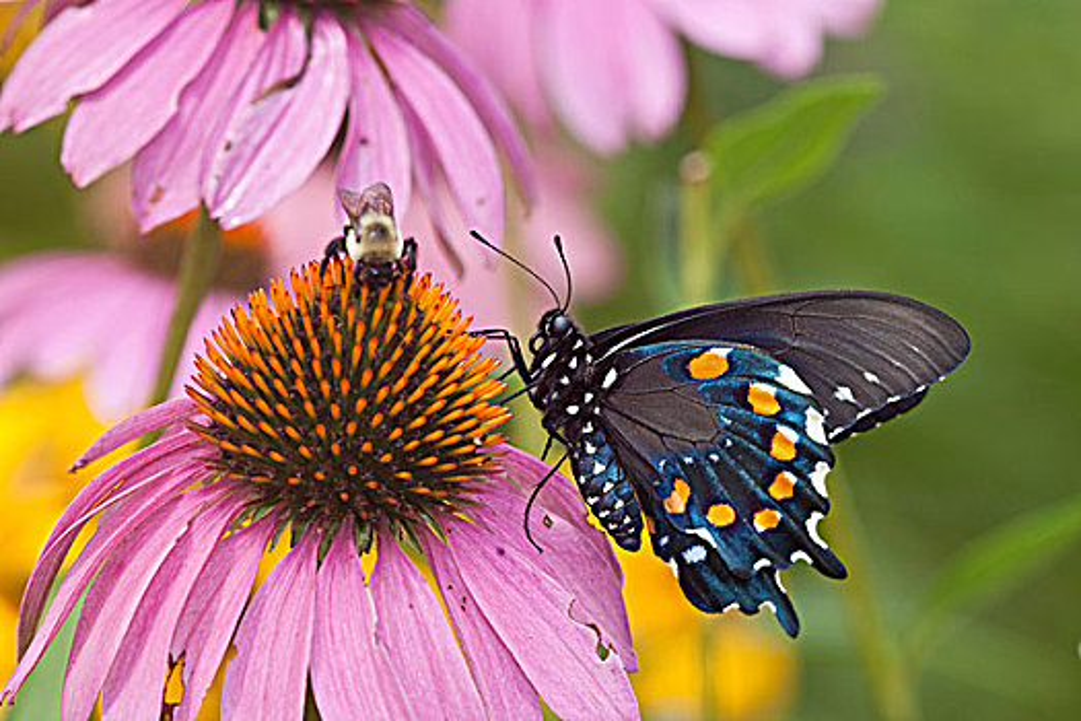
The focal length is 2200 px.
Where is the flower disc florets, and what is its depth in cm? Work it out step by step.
Pixel: (353, 400)
Edge pixels: (200, 367), (501, 437)
Size in pixels = √((501 - 200)² + (437 - 367)²) = 309 px
True size ≈ 3.9 cm
Depth = focal length × true size / size in pixels = 2200 × 3.9 / 309 = 27.8 cm
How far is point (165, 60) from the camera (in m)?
0.27
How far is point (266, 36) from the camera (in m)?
0.28
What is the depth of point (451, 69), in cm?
29.5
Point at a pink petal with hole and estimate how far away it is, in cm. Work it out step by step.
Pixel: (563, 546)
Edge pixels: (503, 448), (637, 668)
Size in pixels = √((637 - 503)² + (668 - 448)²) = 258 px
True size ≈ 3.2 cm
Depth = focal length × true size / size in pixels = 2200 × 3.2 / 258 = 27.3 cm
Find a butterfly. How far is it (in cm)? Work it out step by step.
Pixel: (734, 423)
Edge pixels: (573, 472), (968, 349)
Size in pixels = √((968 - 573)² + (472 - 349)²) = 414 px
True size ≈ 5.4 cm
Depth = focal length × true size / size in pixels = 2200 × 5.4 / 414 = 28.7 cm
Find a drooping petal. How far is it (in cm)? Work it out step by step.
Pixel: (87, 511)
Edge pixels: (19, 651), (188, 435)
Size in pixels = √((188 - 19)² + (651 - 435)²) = 274 px
True size ≈ 3.1 cm
Depth = focal length × true size / size in pixels = 2200 × 3.1 / 274 = 24.9 cm
